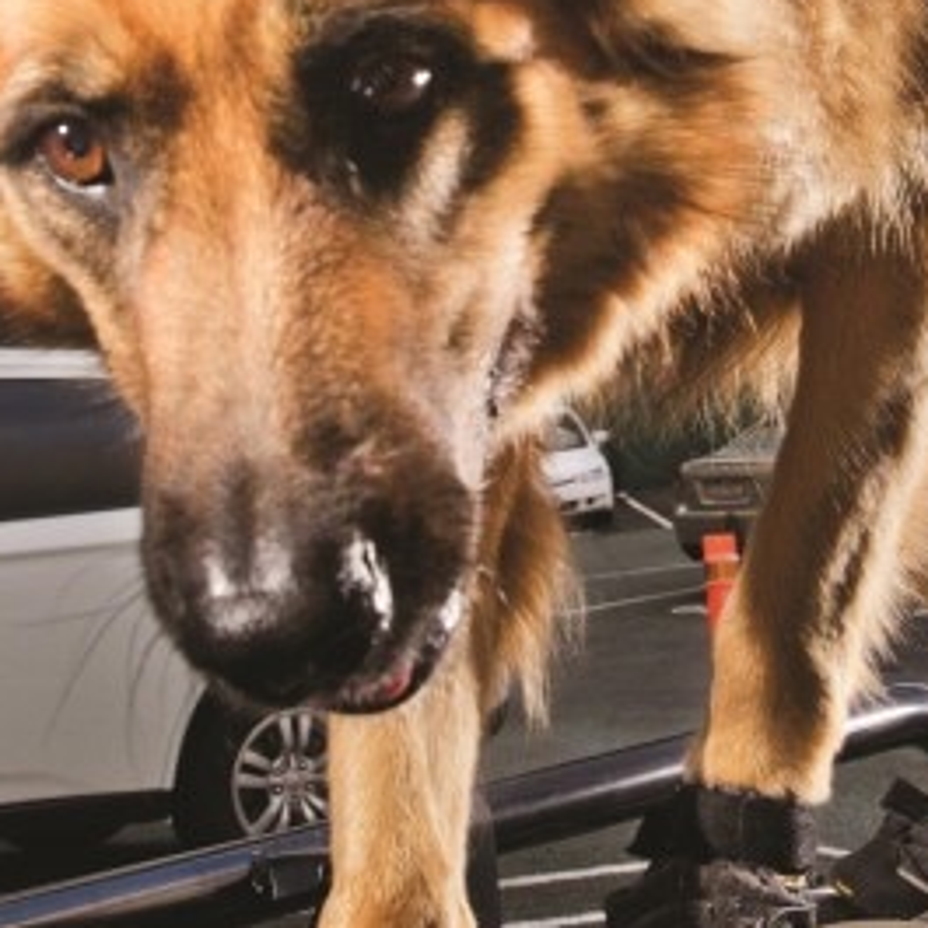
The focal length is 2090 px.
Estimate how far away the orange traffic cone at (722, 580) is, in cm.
440.4
